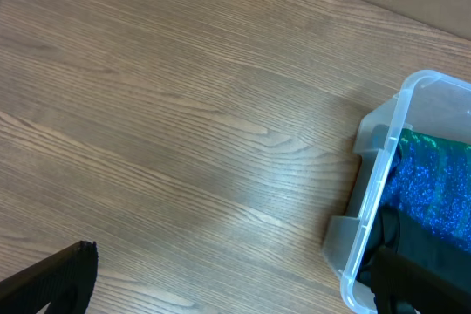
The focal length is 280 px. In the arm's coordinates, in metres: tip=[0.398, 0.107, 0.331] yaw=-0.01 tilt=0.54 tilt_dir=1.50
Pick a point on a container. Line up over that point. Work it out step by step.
Container: at (441, 107)
Spot straight below the gripper: (223, 198)
Gap right in the image ≈ 0.274 m
Gap up in the image ≈ 0.124 m
Image right, in the arm's axes = (cos(yaw), sin(yaw)) = (cos(-0.01), sin(-0.01)) = (1.000, -0.010)
Image up, in the arm's axes = (-sin(yaw), cos(yaw)) = (0.010, 1.000)
Move = gap right × image right + gap up × image up = 0.274 × (1.000, -0.010) + 0.124 × (0.010, 1.000) = (0.275, 0.121) m
New position = tip + move = (0.398, 0.107) + (0.275, 0.121) = (0.673, 0.228) m
Length of the move = √(0.275² + 0.121²) = 0.300 m
Lined up before the move (within 0.02 m)? 0.300 ≥ 0.02, so no
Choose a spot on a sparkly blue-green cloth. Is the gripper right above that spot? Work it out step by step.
Sparkly blue-green cloth: at (447, 187)
Spot straight below the gripper: (223, 198)
Gap right in the image ≈ 0.299 m
Gap up in the image ≈ 0.023 m
Image right, in the arm's axes = (cos(yaw), sin(yaw)) = (cos(-0.01), sin(-0.01)) = (1.000, -0.010)
Image up, in the arm's axes = (-sin(yaw), cos(yaw)) = (0.010, 1.000)
Move = gap right × image right + gap up × image up = 0.299 × (1.000, -0.010) + 0.023 × (0.010, 1.000) = (0.299, 0.020) m
New position = tip + move = (0.398, 0.107) + (0.299, 0.020) = (0.697, 0.127) m
Length of the move = √(0.299² + 0.020²) = 0.300 m
Lined up (within 0.02 m)? 0.300 ≥ 0.02, so no
